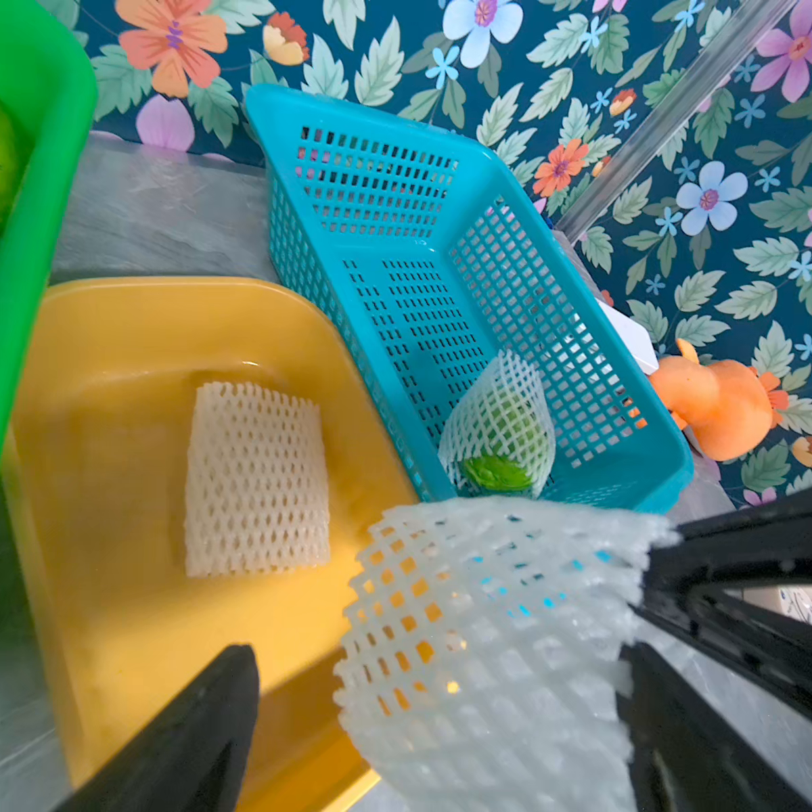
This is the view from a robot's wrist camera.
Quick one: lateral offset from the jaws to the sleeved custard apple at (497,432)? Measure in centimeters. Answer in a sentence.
Measured left/right from the fingertips, the sleeved custard apple at (497,432) sits 3.4 cm right.
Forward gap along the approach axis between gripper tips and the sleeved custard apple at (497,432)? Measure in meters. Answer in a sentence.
In the gripper's forward direction, the gap from the tips to the sleeved custard apple at (497,432) measures 0.204 m.
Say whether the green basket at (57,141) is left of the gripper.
Yes.
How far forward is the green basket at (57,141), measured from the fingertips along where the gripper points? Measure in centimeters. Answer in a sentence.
The remaining forward travel before the fingers are even with the green basket at (57,141) is 17.3 cm.
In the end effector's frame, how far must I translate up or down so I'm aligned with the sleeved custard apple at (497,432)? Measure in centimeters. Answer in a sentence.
The gripper's vertical error to the sleeved custard apple at (497,432), expressed in its own frame, is 6.3 cm down.
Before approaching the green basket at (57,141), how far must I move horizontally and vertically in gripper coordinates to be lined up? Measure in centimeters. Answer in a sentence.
Aligning the claw with the green basket at (57,141) in the end effector's frame takes 17.7 cm left and 9.7 cm up.
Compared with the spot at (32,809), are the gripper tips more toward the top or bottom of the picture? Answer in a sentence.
The gripper tips are nearer the top of the picture than the spot at (32,809).
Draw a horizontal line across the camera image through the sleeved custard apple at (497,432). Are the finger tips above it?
No.
